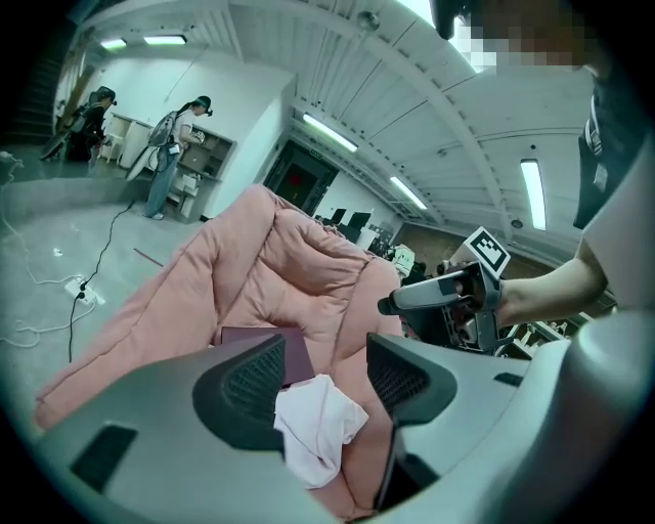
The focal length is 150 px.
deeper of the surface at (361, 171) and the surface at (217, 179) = the surface at (361, 171)
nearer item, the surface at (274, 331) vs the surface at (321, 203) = the surface at (274, 331)
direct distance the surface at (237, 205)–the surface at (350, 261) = 0.4 m
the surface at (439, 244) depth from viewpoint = 4.1 m
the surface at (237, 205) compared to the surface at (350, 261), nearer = the surface at (237, 205)
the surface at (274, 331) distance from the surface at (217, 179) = 2.5 m
